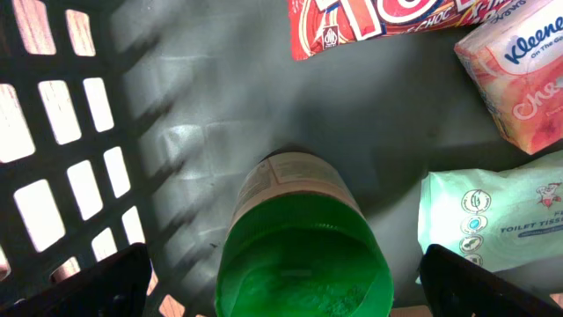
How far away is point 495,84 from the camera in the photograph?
13.8 cm

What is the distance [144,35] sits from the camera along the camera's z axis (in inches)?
5.99

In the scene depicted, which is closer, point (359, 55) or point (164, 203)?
point (359, 55)

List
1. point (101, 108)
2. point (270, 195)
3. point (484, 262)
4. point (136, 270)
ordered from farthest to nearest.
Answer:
point (484, 262)
point (101, 108)
point (270, 195)
point (136, 270)

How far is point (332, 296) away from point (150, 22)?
0.157 m

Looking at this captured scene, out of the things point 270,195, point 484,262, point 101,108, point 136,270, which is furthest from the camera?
point 484,262

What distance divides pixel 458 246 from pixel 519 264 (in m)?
0.047

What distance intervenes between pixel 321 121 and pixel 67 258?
141 millimetres

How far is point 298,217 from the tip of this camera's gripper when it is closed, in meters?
0.015

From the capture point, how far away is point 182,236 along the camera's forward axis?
0.626ft

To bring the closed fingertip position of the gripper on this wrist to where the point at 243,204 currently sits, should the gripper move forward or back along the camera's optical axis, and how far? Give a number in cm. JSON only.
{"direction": "forward", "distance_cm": 3.3}

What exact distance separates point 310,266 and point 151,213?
12.4 centimetres

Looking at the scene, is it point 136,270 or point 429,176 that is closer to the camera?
point 136,270

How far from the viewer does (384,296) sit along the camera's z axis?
101 millimetres

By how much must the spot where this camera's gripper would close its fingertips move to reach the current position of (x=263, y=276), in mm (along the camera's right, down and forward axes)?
(-6, 6, 1)

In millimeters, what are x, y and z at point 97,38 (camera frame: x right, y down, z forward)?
(-93, -60, 142)

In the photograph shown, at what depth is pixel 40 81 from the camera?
0.114m

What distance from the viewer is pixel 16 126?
0.168 meters

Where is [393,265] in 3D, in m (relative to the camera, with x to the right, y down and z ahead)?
(0.076, 0.073, 0.195)

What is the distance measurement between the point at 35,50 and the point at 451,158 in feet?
0.711

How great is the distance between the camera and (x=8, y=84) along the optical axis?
4.03 inches

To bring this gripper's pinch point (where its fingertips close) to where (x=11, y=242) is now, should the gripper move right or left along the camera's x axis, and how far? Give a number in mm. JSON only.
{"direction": "left", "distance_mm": 97}

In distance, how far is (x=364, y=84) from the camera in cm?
16.2

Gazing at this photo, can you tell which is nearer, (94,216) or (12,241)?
(12,241)

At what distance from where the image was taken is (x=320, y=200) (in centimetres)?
11.1

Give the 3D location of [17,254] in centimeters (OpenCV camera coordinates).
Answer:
(-9.7, 3.5, 10.3)

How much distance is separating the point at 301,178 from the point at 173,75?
0.310 feet
